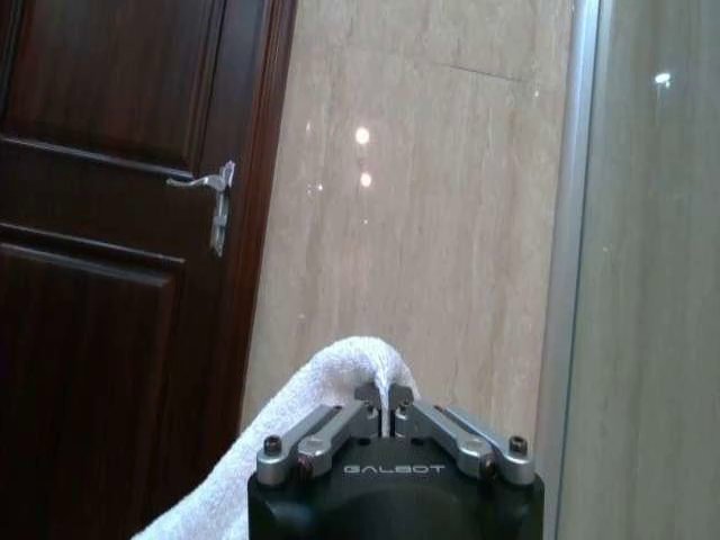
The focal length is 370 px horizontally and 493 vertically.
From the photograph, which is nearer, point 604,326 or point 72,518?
point 604,326

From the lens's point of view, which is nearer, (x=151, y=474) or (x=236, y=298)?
(x=236, y=298)

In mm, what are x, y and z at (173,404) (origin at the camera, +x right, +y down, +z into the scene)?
(-401, 205, 751)

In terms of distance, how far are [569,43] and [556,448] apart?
1.903 feet

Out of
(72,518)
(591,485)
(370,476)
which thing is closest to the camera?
(370,476)

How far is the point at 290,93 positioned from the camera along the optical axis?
69.3cm

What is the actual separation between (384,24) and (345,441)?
0.703m

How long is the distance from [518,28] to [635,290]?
0.444 meters

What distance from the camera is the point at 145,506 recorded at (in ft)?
2.419

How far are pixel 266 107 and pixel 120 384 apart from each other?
0.530 m

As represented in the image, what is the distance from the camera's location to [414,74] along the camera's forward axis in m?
0.702

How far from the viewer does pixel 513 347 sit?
26.71 inches

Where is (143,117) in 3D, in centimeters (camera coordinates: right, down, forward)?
(-49.2, -25.9, 79.5)

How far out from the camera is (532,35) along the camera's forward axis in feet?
2.335

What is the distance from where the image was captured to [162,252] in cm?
77.3

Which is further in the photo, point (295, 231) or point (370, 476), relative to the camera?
point (295, 231)

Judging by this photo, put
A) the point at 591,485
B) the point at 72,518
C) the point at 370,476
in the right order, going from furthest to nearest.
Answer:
1. the point at 72,518
2. the point at 591,485
3. the point at 370,476

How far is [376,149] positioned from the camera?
0.690 meters

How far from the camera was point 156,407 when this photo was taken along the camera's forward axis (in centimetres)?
75.1

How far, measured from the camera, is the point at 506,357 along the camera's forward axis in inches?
26.65

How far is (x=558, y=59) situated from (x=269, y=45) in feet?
1.843

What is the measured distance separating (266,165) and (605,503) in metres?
0.780

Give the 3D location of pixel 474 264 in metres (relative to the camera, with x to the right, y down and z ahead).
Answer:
(0.205, -0.013, 0.685)
